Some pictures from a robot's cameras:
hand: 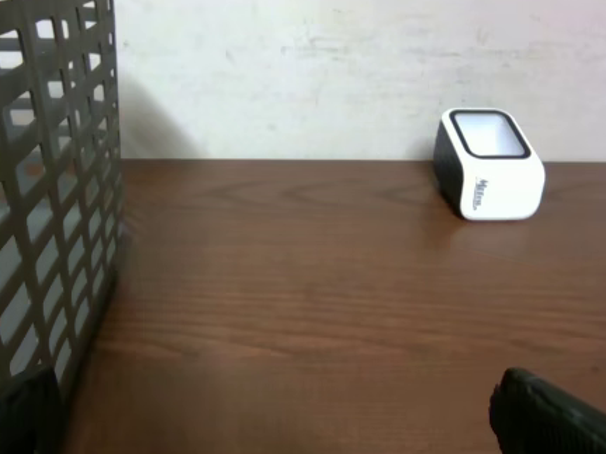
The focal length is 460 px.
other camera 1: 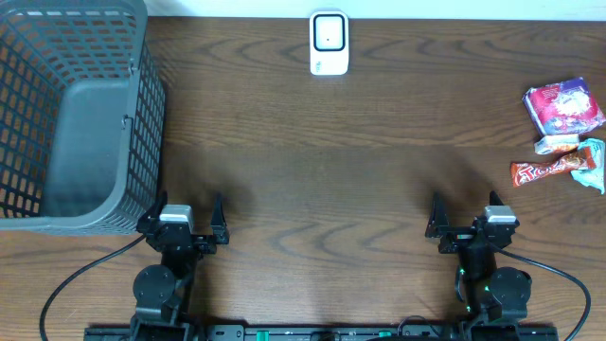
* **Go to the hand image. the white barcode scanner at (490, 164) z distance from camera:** 47.0 centimeters
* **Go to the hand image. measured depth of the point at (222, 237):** 44.4 centimeters
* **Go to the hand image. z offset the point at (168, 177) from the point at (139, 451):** 29.2 centimeters
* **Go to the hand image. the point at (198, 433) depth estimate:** 26.7 centimeters
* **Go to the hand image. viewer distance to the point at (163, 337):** 33.0 centimeters
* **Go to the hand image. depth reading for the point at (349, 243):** 44.9 centimeters
